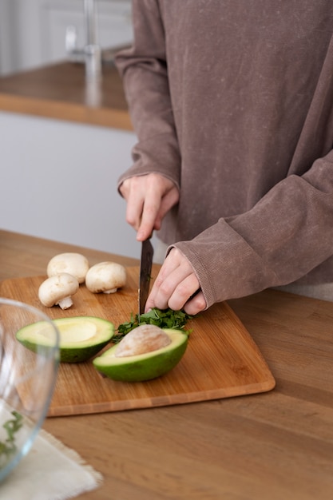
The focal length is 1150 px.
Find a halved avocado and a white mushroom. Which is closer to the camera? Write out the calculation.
Halved avocado: at (70, 336), depth ≈ 122.0 cm
White mushroom: at (69, 265), depth ≈ 138.7 cm
Comparison: 122.0 < 138.7
Closer: halved avocado
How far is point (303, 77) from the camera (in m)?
1.41
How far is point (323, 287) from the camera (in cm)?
148.1
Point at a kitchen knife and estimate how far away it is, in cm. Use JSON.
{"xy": [144, 274], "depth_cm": 136.7}
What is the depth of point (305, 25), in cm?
138.9
